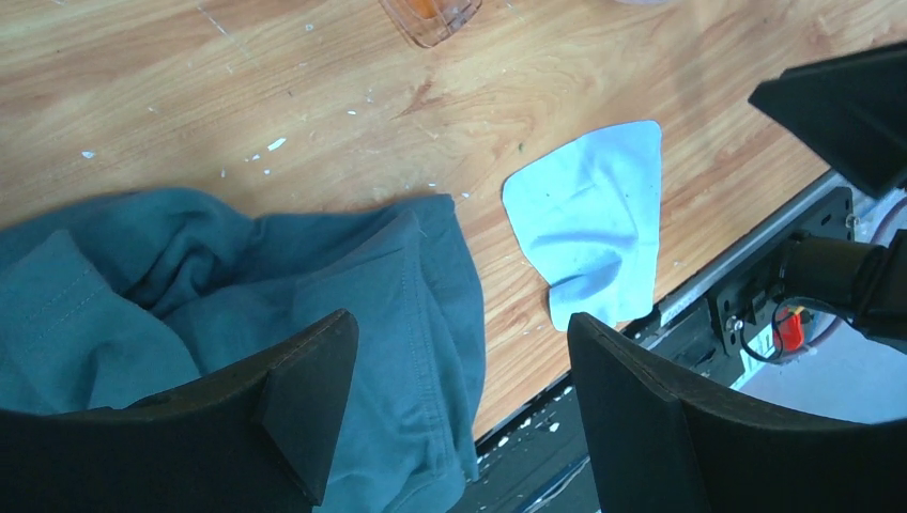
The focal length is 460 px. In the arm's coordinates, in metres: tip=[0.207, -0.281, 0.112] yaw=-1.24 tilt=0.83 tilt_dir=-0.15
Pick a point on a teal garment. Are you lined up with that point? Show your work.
Teal garment: pixel (155, 283)
Where the gripper would land if lowered vertically: (393, 279)
Offset right in the picture ≈ -0.093 m
Offset up in the picture ≈ 0.002 m
Picture right, in the arm's axes = (cos(yaw), sin(yaw)) = (cos(-1.24), sin(-1.24)) = (0.325, -0.946)
Picture up, in the arm's axes = (-sin(yaw), cos(yaw)) = (0.946, 0.325)
Move = offset right × picture right + offset up × picture up = -0.093 × (0.325, -0.946) + 0.002 × (0.946, 0.325) = (-0.028, 0.089) m
New position = tip + move = (0.207, -0.281) + (-0.028, 0.089) = (0.179, -0.192) m
Distance to move = √((-0.028)² + 0.089²) = 0.093 m
Lined up (within 0.02 m)? 0.093 ≥ 0.02, so no
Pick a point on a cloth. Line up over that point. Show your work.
Cloth: pixel (584, 195)
Where the gripper would land if lowered vertically: (393, 279)
Offset right in the picture ≈ 0.133 m
Offset up in the picture ≈ 0.039 m
Picture right, in the arm's axes = (cos(yaw), sin(yaw)) = (cos(-1.24), sin(-1.24)) = (0.325, -0.946)
Picture up, in the arm's axes = (-sin(yaw), cos(yaw)) = (0.946, 0.325)
Move = offset right × picture right + offset up × picture up = 0.133 × (0.325, -0.946) + 0.039 × (0.946, 0.325) = (0.080, -0.113) m
New position = tip + move = (0.207, -0.281) + (0.080, -0.113) = (0.287, -0.394) m
Distance to move = √(0.080² + (-0.113)²) = 0.138 m
Lined up already (within 0.02 m)? 0.138 ≥ 0.02, so no
